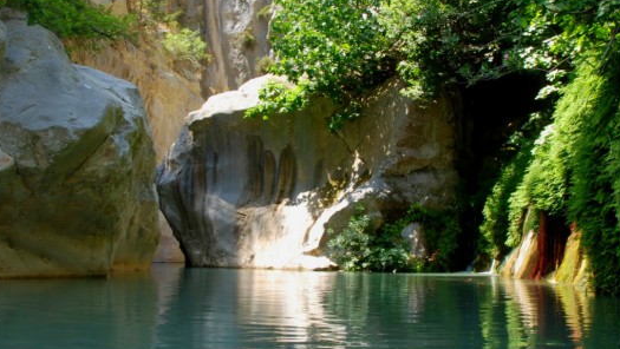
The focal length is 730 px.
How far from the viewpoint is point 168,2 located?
129 ft

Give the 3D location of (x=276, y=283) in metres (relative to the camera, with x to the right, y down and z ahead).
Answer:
(-0.55, 1.83, 12.21)

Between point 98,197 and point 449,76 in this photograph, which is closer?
point 98,197

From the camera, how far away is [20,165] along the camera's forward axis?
12457 millimetres

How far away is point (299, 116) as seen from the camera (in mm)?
22935

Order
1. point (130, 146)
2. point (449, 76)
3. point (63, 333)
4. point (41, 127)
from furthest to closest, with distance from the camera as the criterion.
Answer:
point (449, 76), point (130, 146), point (41, 127), point (63, 333)

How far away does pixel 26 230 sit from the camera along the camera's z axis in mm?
13562

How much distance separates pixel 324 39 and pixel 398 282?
9.59 m

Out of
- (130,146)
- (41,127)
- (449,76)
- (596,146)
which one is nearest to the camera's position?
(596,146)

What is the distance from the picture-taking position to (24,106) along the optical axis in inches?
498

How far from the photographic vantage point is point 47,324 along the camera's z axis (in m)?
5.26

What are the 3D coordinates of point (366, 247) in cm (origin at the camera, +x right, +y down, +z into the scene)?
(154, 197, 1968)

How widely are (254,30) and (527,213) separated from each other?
81.1 ft

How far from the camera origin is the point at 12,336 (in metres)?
4.55

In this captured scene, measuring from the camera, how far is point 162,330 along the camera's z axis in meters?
4.97

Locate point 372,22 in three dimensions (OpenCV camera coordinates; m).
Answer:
(1.71, -4.12, 19.93)

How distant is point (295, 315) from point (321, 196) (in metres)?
16.1

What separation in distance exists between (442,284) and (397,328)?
6470mm

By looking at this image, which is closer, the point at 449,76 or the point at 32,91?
the point at 32,91

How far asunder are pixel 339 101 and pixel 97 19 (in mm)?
7213

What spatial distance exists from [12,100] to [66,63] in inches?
58.6

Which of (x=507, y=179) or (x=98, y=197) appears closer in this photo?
(x=98, y=197)

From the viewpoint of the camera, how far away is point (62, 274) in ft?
46.4
